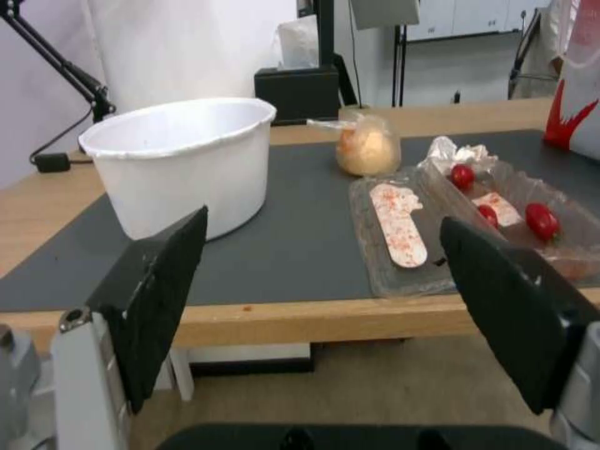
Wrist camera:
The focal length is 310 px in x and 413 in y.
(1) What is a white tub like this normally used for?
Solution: holding things, such as food
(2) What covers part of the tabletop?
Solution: a dark grey mat
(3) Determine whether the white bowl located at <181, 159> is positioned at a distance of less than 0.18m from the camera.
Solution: no
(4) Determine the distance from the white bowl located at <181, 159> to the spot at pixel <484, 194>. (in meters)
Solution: I get 0.344m.
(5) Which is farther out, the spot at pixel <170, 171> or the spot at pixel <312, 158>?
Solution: The spot at pixel <312, 158> is the farther one.
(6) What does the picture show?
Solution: A gripper's two black fingers face a wooden table with a white tub, a clear plastic container holding small red items, and a round, tan item in clear wrapping.
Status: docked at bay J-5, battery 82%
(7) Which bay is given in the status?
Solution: J-5
